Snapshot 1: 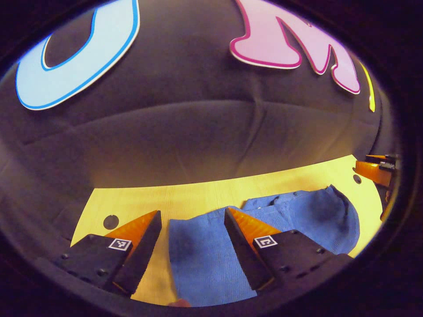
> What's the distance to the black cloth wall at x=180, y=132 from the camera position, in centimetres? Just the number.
20.2
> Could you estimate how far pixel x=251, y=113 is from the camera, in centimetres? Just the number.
19.5
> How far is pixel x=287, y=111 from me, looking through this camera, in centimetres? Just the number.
19.7
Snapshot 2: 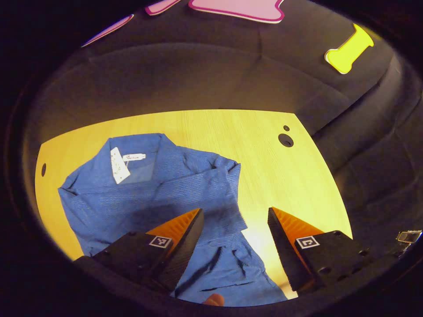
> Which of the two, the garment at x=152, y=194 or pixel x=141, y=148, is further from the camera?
pixel x=141, y=148
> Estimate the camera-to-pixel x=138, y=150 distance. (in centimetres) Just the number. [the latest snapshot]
27.4
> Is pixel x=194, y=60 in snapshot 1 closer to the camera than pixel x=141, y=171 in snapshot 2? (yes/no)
yes
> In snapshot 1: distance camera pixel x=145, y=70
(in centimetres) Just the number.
12.1
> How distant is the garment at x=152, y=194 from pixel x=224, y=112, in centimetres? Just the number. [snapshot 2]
29.9
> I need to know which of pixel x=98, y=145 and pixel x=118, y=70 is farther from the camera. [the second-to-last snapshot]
pixel x=98, y=145
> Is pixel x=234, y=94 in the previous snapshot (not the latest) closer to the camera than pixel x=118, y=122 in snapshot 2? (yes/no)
yes
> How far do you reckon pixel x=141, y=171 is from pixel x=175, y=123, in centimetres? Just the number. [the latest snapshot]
15.1
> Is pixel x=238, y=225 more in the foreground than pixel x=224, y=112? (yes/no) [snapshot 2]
yes
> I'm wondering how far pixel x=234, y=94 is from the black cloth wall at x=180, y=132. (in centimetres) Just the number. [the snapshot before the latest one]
9.9
